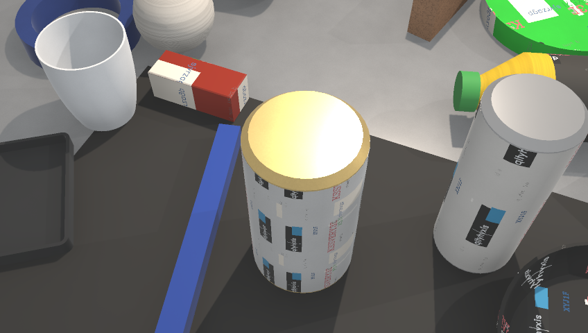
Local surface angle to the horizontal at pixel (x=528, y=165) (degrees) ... 90
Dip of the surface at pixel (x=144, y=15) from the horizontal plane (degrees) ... 63
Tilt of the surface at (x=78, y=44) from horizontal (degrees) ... 87
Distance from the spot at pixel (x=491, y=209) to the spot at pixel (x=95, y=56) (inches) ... 12.5
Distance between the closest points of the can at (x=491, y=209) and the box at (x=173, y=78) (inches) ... 6.8
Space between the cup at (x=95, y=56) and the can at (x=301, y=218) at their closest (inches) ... 5.4
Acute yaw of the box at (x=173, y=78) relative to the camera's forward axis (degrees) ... 67
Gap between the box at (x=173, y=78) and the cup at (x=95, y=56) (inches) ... 0.4
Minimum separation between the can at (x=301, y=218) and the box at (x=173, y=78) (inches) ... 3.6
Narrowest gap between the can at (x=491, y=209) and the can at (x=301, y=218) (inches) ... 2.2
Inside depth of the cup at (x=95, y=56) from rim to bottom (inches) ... 2.7
